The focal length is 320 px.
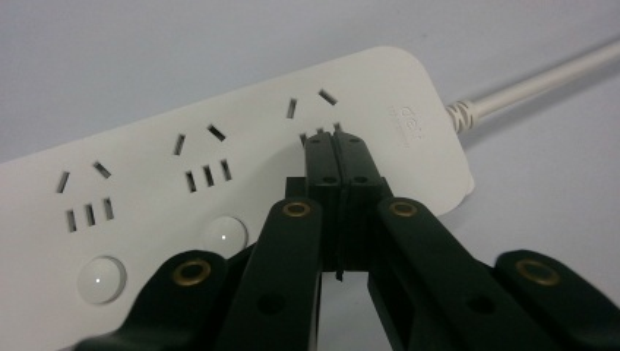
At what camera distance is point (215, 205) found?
0.109m

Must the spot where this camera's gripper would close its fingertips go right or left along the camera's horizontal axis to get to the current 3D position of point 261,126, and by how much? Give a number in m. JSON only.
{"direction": "left", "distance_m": 0.023}

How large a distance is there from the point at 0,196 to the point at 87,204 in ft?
0.099

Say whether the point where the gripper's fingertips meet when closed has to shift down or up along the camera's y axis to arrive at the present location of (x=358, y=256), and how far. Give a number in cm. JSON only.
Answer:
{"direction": "down", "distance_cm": 2.7}

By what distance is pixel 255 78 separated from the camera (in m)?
0.155

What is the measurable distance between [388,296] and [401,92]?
0.076 m

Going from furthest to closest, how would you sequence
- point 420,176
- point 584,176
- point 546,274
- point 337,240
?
point 584,176
point 420,176
point 337,240
point 546,274

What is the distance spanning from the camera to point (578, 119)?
0.488 ft

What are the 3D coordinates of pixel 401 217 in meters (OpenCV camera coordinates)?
(0.021, 0.010, 0.074)

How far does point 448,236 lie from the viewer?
2.67 inches

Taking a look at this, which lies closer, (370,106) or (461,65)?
(370,106)

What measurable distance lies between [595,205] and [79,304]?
8.14 inches

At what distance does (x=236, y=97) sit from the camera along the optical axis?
0.384 feet

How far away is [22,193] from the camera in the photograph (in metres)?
0.109

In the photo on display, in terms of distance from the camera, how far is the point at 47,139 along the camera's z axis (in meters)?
0.149

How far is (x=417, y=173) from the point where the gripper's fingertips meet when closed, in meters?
0.034

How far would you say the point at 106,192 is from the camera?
0.109 m

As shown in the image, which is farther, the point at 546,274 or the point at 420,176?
the point at 420,176

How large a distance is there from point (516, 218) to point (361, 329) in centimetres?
8.3

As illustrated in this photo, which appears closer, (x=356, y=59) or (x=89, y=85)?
(x=356, y=59)

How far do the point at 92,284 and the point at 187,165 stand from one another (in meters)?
0.048

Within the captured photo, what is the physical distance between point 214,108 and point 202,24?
75 millimetres

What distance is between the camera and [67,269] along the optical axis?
10.3cm

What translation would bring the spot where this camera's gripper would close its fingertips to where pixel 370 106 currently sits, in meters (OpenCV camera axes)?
(0.018, -0.021, 0.010)

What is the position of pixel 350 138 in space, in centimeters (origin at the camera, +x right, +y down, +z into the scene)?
(1.4, -1.3, 11.0)

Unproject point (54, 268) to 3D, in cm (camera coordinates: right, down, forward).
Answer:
(-8.4, 3.0, 10.3)

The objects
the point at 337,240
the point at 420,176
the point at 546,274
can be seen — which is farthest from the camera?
the point at 420,176
